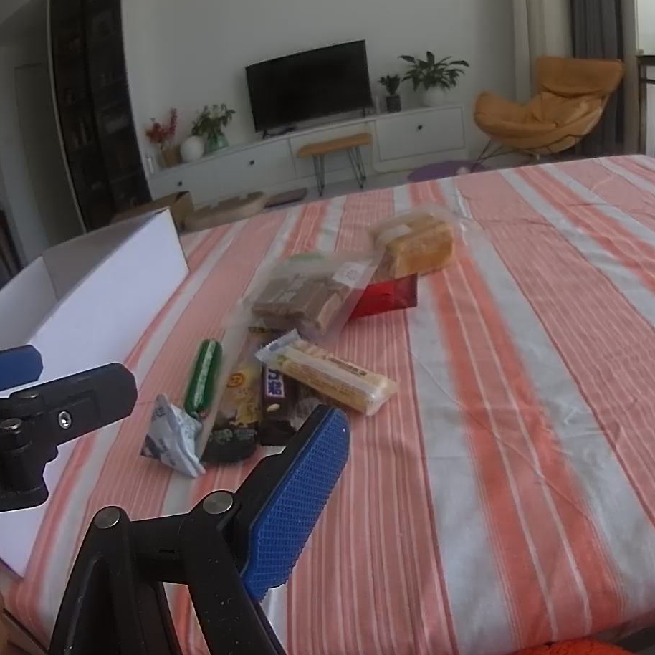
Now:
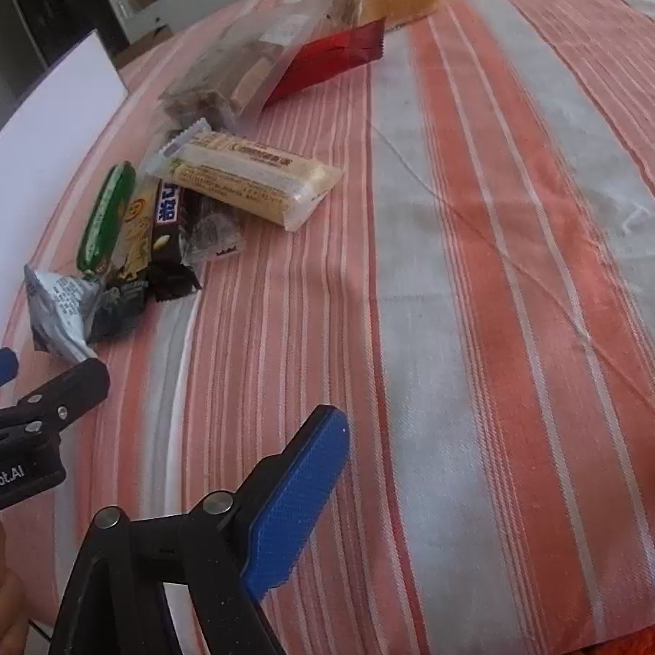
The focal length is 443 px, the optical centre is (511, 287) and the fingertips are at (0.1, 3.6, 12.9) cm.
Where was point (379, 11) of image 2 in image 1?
[411, 265]
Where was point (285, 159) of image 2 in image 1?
[362, 371]
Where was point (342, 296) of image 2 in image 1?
[403, 455]
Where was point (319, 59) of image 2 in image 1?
[372, 300]
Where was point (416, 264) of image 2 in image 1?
[447, 440]
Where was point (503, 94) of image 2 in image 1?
[496, 338]
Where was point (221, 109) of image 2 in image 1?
[304, 323]
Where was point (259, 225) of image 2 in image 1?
[343, 409]
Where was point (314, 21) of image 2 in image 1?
[370, 273]
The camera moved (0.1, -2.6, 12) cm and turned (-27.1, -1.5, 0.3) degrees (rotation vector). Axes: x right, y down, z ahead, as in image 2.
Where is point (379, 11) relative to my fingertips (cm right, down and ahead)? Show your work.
Match in image 1: (411, 265)
Lens distortion: too large to triangulate
Estimated depth ≈ 24.8 cm
Right of the camera ≈ -8.9 cm
Down from the camera ≈ -18.7 cm
Offset = (right, down, depth) - fingertips = (-8.9, -18.7, 24.8) - (0.1, 3.6, 12.9) = (-9.0, -22.3, 11.9) cm
Between the fingers? no
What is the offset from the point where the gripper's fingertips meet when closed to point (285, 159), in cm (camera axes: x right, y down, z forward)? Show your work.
Match in image 1: (362, 371)
Lens distortion: too large to triangulate
Estimated depth ≈ 16.5 cm
Right of the camera ≈ -9.6 cm
Down from the camera ≈ -5.4 cm
Offset = (right, down, depth) - fingertips = (-9.6, -5.4, 16.5) - (0.1, 3.6, 12.9) = (-9.7, -9.0, 3.6) cm
Between the fingers? no
